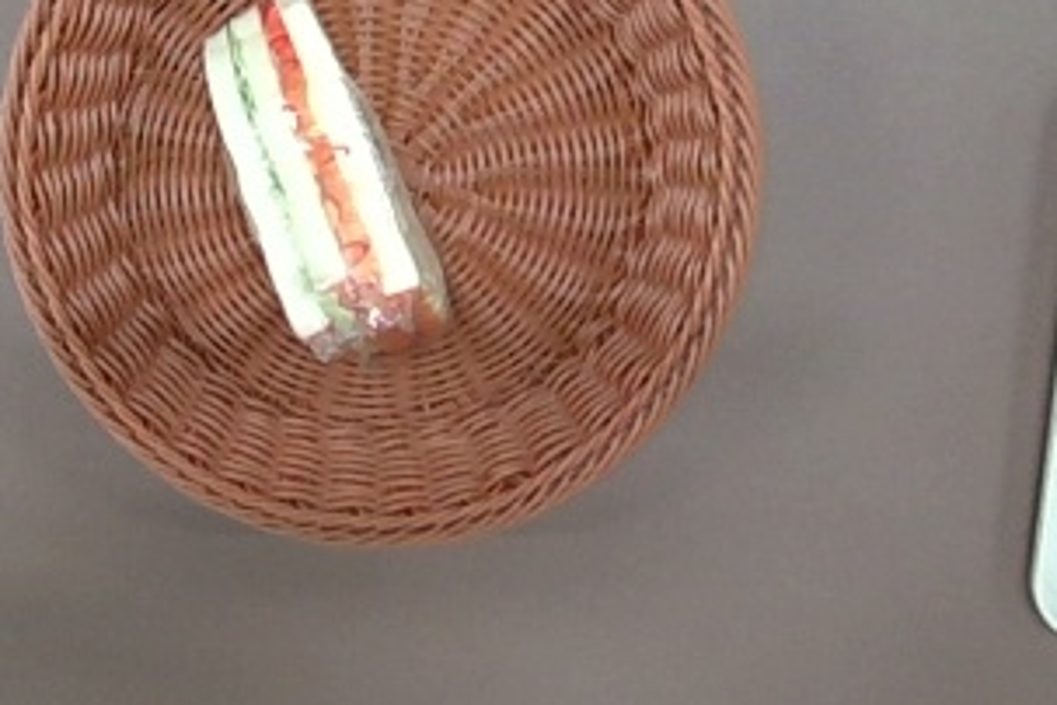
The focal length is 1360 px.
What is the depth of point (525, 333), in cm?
57.7
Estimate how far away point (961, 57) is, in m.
0.56
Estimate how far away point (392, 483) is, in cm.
57.4
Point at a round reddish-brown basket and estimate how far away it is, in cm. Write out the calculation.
Pixel: (521, 12)
Edge pixels: (1, 160), (758, 160)
Size in the image = 758 - 1 = 757 px
Physical size ≈ 29.0 cm
Depth = focal length × physical size / size in the image = 1360 × 29.0 / 757 = 52.1 cm
